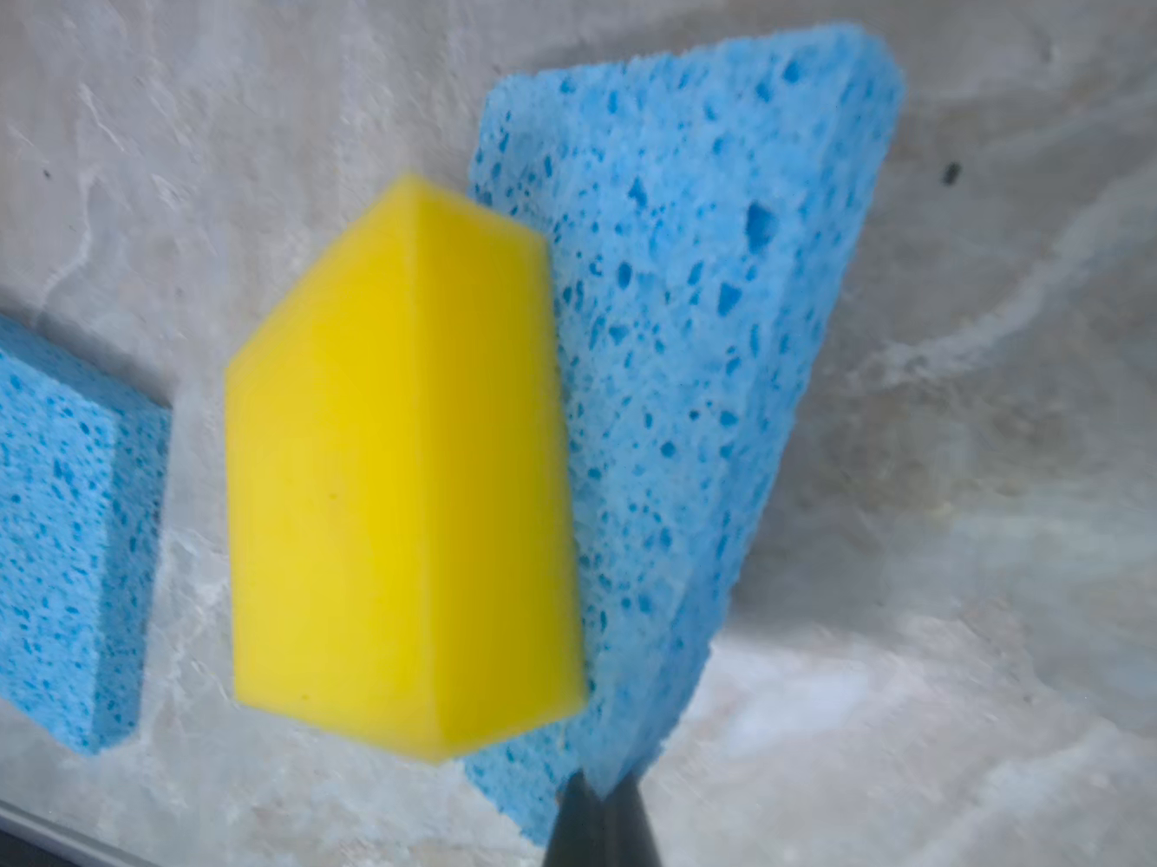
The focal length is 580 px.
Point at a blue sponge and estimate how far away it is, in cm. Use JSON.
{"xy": [47, 440], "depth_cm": 16.9}
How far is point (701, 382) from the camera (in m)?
0.08
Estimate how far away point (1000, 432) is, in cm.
11.0
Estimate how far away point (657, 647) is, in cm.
8.0
